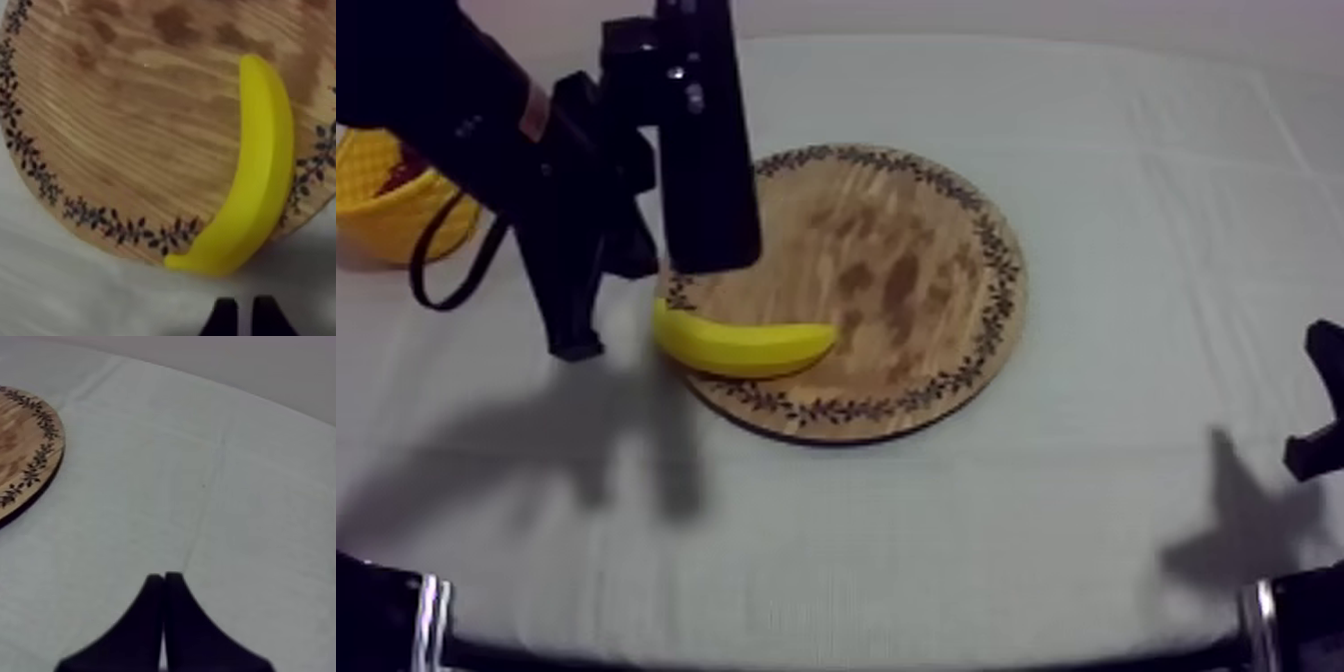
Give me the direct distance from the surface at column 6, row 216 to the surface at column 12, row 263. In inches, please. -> 1.4 in
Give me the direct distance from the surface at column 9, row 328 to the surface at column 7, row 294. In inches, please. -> 1.2 in
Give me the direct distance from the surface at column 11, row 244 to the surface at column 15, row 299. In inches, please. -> 1.8 in
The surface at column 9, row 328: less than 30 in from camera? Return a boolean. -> true
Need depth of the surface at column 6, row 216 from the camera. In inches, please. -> 12.0 in
